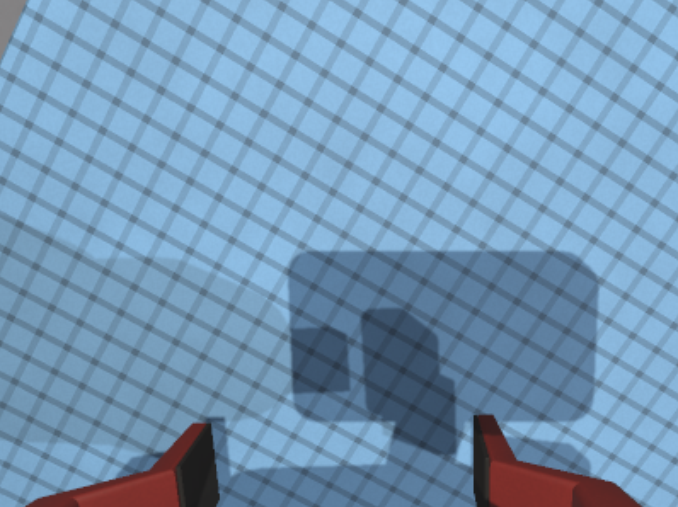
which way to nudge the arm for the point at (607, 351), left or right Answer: right
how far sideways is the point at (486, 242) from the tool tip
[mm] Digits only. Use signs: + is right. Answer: 38
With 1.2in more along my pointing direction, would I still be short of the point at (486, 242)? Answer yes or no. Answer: no
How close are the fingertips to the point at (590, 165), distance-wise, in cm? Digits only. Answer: 10.0
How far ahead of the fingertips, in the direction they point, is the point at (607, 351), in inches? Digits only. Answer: 0.5
